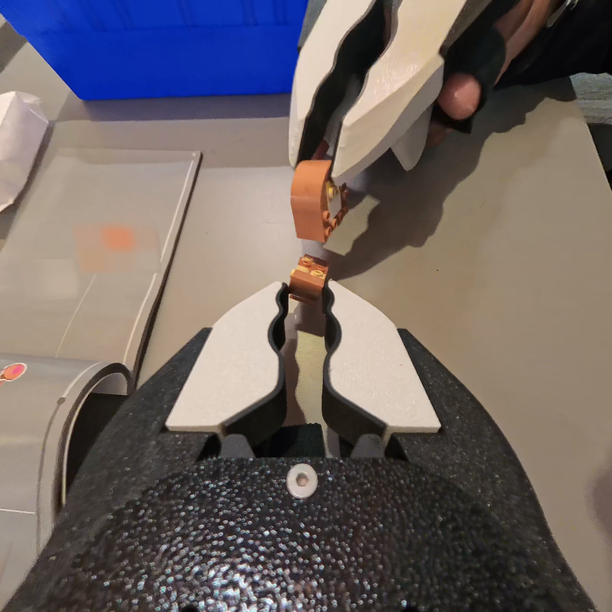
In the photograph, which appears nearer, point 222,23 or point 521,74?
point 222,23

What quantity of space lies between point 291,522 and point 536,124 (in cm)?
33.1

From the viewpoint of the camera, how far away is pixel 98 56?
0.214 metres

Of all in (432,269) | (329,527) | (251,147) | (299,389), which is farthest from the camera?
(251,147)

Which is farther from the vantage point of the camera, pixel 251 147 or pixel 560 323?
pixel 251 147

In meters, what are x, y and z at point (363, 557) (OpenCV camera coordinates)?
(0.009, 0.039, 0.040)

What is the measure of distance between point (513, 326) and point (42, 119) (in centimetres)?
40.8

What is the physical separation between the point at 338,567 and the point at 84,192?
0.281 meters

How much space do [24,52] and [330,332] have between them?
1.531ft

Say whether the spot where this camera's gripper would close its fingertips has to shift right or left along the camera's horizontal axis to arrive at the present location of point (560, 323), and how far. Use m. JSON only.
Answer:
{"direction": "right", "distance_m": 0.161}

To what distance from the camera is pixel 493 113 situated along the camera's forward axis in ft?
0.748

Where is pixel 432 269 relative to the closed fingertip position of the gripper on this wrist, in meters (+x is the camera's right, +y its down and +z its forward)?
(0.088, -0.014, 0.034)

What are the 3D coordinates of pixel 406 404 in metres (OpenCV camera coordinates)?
(0.026, 0.026, 0.068)

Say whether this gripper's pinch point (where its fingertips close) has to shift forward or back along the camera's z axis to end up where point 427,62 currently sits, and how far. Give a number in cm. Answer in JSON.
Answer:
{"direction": "back", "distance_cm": 4.6}

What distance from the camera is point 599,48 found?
205mm

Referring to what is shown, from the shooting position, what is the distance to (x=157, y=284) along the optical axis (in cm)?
17.3

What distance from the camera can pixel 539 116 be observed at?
0.225 m

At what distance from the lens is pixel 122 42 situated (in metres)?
0.205

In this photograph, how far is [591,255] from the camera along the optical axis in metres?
0.176

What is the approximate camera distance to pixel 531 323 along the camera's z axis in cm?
16.2

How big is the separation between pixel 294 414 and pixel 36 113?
0.329m

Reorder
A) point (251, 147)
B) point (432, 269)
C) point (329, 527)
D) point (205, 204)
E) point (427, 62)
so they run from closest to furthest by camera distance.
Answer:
point (329, 527) < point (427, 62) < point (432, 269) < point (205, 204) < point (251, 147)

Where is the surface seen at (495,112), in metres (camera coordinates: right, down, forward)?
(0.169, -0.172, 0.228)

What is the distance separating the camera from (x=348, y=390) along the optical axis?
0.233 feet

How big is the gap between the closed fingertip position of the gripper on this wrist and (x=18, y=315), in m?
0.191

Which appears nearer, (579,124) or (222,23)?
(222,23)

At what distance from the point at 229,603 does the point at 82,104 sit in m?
0.378
